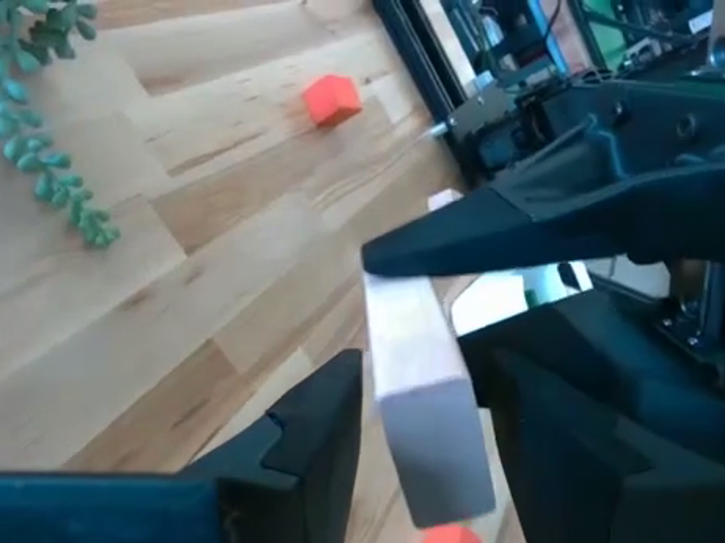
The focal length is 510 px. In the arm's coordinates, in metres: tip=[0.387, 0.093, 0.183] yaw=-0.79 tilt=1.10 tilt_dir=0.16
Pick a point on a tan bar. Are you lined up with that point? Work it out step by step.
Tan bar: at (422, 399)
Going straight down, the gripper lands at: (82, 458)
Error right in the picture ≈ -0.023 m, after correcting for the viewing angle (in raw pixels, the point is right of the landing spot)
Error up in the picture ≈ -0.011 m, after correcting for the viewing angle (in raw pixels, the point is above the landing spot)
Picture right, in the arm's axes = (cos(yaw), sin(yaw)) = (cos(-0.79), sin(-0.79)) = (0.704, -0.710)
Picture up, in the arm's axes = (-sin(yaw), cos(yaw)) = (0.710, 0.704)
Move = error right × picture right + error up × picture up = -0.023 × (0.704, -0.710) + (-0.011) × (0.710, 0.704) = (-0.024, 0.009) m
New position = tip + move = (0.387, 0.093) + (-0.024, 0.009) = (0.363, 0.102) m
Length of the move = √((-0.024)² + 0.009²) = 0.026 m
Lined up (within 0.02 m)? 0.026 ≥ 0.02, so no
